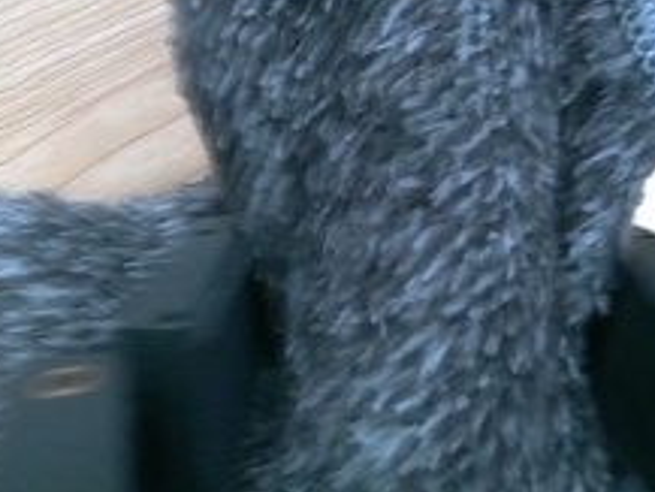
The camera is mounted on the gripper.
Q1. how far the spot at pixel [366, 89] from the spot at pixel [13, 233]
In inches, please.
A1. About 2.4in.

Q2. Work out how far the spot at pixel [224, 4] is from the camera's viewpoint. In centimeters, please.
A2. About 8.6cm.

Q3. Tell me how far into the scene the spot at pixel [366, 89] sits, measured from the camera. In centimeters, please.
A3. About 8.1cm.

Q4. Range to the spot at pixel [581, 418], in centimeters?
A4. About 8.0cm.

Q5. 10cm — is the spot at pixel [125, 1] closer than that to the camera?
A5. No.

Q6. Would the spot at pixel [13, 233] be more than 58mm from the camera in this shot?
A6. Yes.

